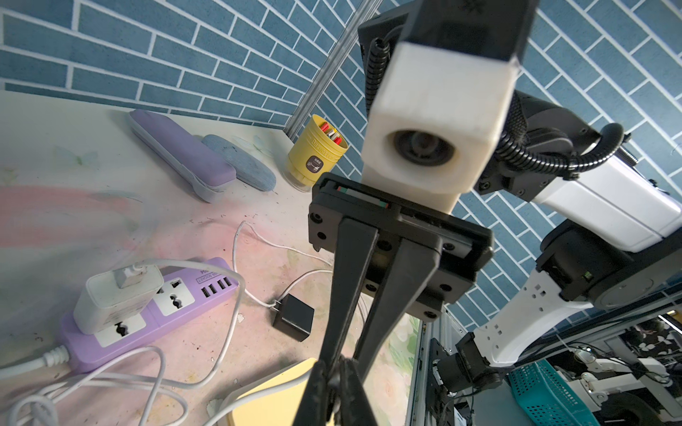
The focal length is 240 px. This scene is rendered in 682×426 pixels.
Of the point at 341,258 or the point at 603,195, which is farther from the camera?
the point at 603,195

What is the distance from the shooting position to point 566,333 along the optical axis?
692 mm

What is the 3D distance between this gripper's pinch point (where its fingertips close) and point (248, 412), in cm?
19.8

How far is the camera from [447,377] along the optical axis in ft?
1.613

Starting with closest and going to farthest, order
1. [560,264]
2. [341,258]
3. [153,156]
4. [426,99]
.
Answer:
[426,99] < [341,258] < [560,264] < [153,156]

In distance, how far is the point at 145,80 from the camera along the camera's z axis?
0.408 meters

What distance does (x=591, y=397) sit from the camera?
74.9 cm

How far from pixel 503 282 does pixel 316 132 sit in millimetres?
662

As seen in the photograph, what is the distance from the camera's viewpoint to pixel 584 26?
1.657ft

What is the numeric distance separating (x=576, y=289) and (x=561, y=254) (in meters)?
0.047

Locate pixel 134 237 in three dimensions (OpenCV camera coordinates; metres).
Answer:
(-0.244, 0.010, 0.293)

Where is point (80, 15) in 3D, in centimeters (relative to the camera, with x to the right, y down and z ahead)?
(-31.8, -25.2, 30.2)

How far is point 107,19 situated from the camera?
0.322 meters

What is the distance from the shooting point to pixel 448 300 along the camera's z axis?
0.133m

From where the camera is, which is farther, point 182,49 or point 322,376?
point 182,49

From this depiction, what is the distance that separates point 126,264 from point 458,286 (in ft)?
1.090

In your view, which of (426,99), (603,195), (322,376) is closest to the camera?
(426,99)

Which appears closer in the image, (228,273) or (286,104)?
(228,273)

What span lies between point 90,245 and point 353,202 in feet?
0.998

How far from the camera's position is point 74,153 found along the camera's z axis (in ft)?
1.006

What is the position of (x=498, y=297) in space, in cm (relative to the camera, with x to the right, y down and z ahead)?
(49.5, 19.4, 71.4)

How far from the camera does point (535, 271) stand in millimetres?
374

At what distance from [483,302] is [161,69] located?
95.1 cm

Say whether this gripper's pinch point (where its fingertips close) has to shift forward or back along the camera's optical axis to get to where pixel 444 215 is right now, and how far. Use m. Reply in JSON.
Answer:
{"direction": "forward", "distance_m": 0.030}

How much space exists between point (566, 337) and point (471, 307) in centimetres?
25.6

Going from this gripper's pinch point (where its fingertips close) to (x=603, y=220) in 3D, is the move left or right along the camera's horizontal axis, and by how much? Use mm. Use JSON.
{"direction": "right", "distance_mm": 269}

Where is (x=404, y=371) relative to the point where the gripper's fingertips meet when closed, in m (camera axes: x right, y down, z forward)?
(0.142, 0.216, 0.378)
